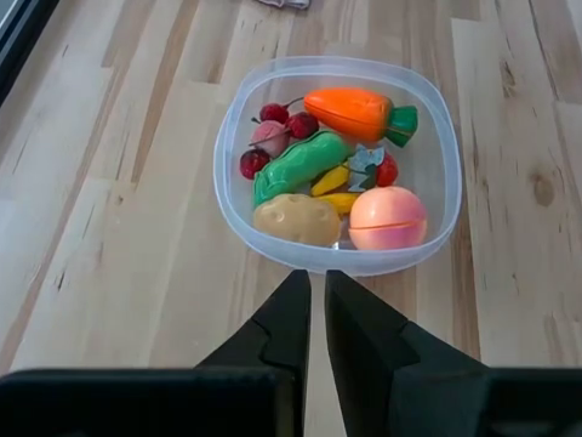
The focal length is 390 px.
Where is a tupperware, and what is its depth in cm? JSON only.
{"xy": [337, 158], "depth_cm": 29.9}
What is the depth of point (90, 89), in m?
0.357
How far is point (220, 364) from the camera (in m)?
0.058
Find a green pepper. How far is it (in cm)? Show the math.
Location: (297, 168)
Opposite edges: (254, 194), (341, 138)
Apparent size = √((341 - 254)² + (194 - 138)²) = 103 px
Real size ≈ 8.0 cm
Distance = focal length · real size / apparent size = 390 · 8.0 / 103 = 30.3 cm
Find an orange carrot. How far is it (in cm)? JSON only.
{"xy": [352, 113], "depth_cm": 30.5}
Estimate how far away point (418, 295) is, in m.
0.288
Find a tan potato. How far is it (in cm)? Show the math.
Location: (297, 219)
Opposite edges: (255, 210), (340, 225)
Apparent size = √((340 - 255)² + (225 - 210)²) = 86 px
Real size ≈ 6.3 cm
Distance = focal length · real size / apparent size = 390 · 6.3 / 86 = 28.6 cm
